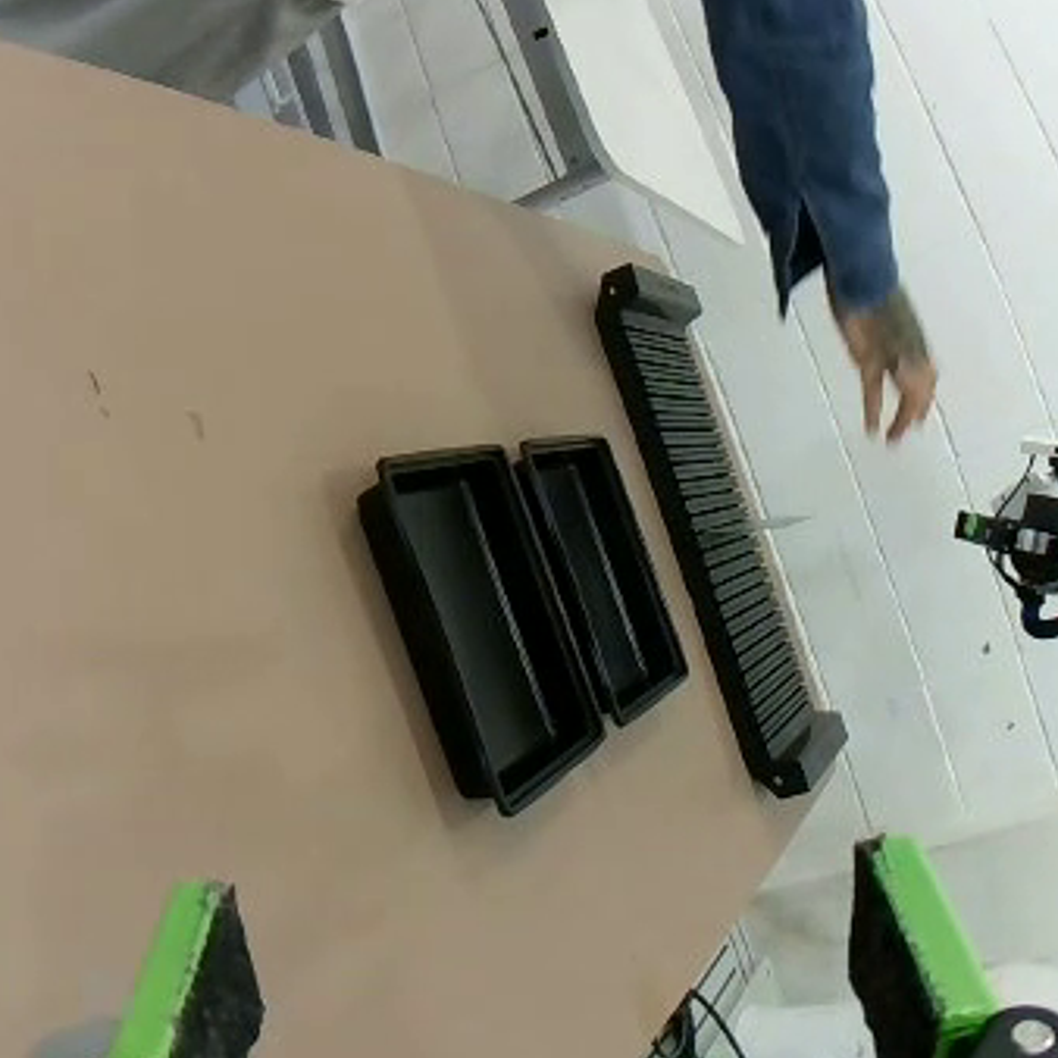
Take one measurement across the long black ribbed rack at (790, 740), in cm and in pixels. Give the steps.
Real size ≈ 47.9 cm
Opposite edges: (632, 268), (809, 786)
Apparent size = √((809 − 632)² + (786 − 268)²) = 547 px
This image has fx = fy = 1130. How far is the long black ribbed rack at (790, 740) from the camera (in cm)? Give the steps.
Depth = focal length × real size ÷ apparent size = 1130 × 47.9 ÷ 547 = 99.0 cm
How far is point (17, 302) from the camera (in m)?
0.40
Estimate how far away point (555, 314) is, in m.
0.90
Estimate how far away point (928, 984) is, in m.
0.10
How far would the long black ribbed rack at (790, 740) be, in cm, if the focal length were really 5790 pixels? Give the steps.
Depth = focal length × real size ÷ apparent size = 5790 × 47.9 ÷ 547 = 507.0 cm
